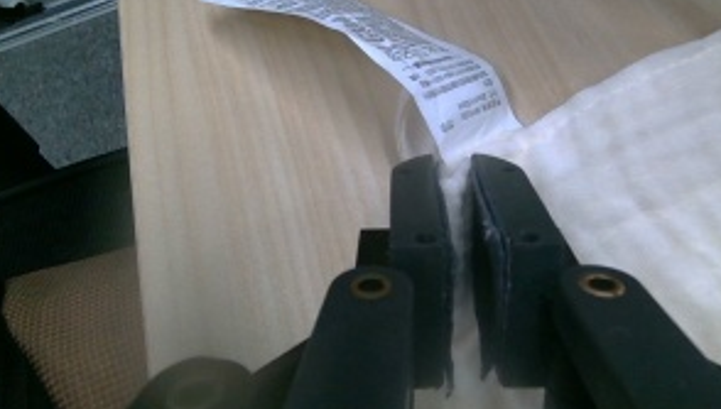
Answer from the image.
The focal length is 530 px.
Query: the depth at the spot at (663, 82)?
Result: 4.6 in
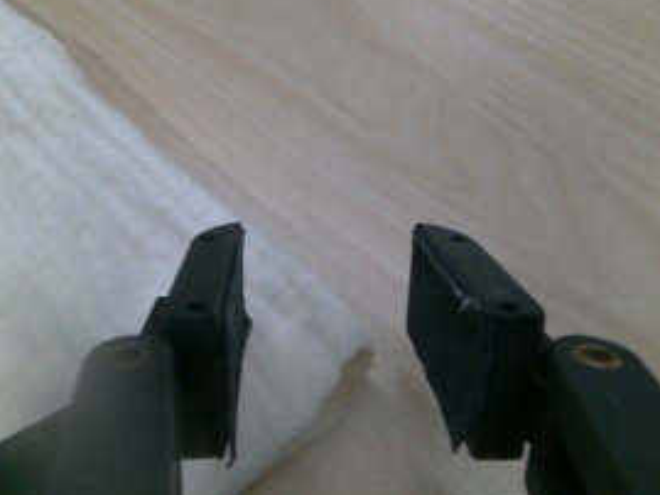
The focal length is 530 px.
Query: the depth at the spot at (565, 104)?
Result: 6.4 in
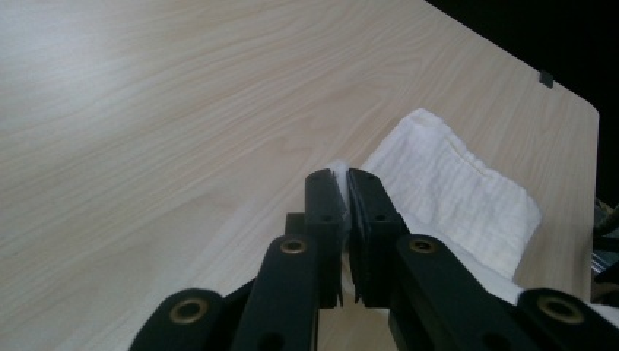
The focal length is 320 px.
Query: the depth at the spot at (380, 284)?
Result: 3.1 in
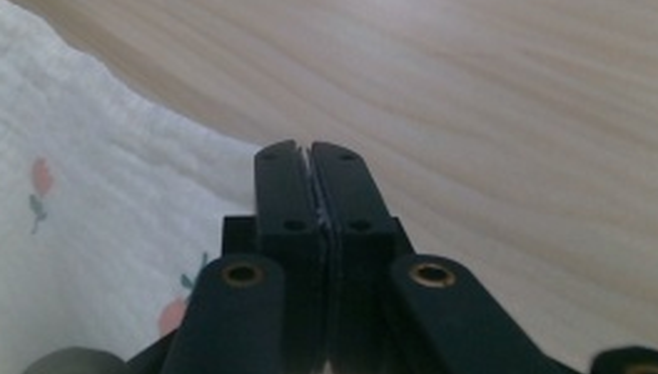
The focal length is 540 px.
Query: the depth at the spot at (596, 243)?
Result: 7.1 in
